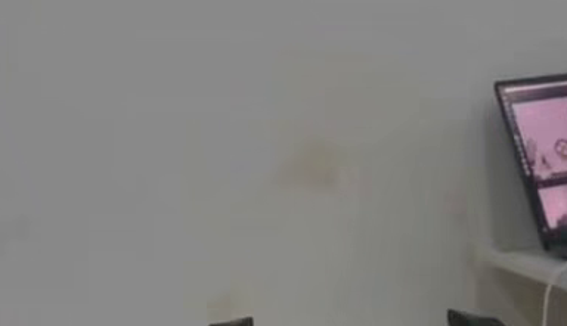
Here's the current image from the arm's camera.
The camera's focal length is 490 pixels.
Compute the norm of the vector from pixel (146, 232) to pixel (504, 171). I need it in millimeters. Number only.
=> 526
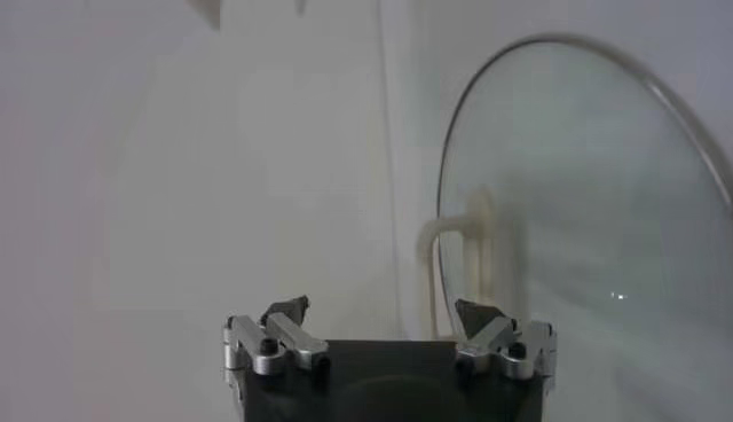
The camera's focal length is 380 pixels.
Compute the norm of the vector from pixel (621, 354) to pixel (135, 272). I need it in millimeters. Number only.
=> 597
